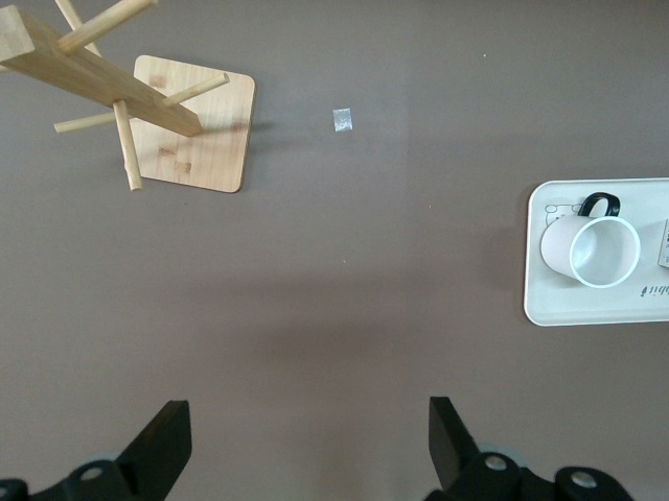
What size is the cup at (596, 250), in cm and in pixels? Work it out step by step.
True size ≈ 10.6 cm
Edge pixels: (571, 216), (620, 282)
Apparent size = √((620 − 571)² + (282 − 216)²) = 82 px
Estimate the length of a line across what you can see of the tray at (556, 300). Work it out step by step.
True size ≈ 22.1 cm
Edge pixels: (596, 180), (596, 324)
Apparent size = 324 − 180 = 144 px
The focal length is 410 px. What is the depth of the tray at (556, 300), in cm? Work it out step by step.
Depth = focal length × true size ÷ apparent size = 410 × 22.1 ÷ 144 = 62.9 cm
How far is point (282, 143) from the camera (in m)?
0.565
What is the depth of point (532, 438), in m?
0.653
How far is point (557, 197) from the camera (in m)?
0.591
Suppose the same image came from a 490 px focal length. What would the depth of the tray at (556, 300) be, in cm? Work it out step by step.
Depth = focal length × true size ÷ apparent size = 490 × 22.1 ÷ 144 = 75.2 cm
